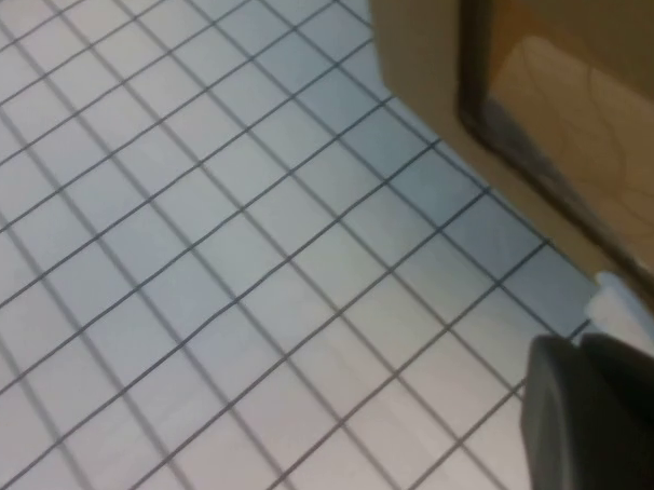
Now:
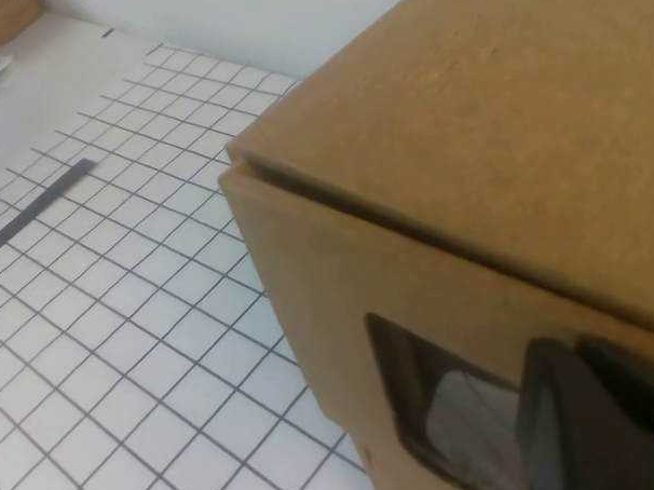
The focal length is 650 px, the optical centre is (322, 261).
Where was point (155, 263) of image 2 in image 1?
out of view
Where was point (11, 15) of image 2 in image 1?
out of view
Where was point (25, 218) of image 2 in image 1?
out of view
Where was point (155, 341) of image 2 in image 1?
out of view
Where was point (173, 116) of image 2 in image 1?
out of view
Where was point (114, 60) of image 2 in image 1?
out of view
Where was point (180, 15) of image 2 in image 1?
out of view
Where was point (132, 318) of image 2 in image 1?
out of view
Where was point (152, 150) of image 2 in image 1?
out of view
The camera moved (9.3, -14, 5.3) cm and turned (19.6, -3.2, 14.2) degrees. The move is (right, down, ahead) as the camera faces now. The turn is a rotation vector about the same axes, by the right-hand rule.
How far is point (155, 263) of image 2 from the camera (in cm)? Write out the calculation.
Match in image 1: out of view, so can't triangulate
Estimated depth ≈ 62.6 cm
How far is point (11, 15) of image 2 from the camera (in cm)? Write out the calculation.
Match in image 1: out of view, so can't triangulate
Estimated depth ≈ 110.2 cm
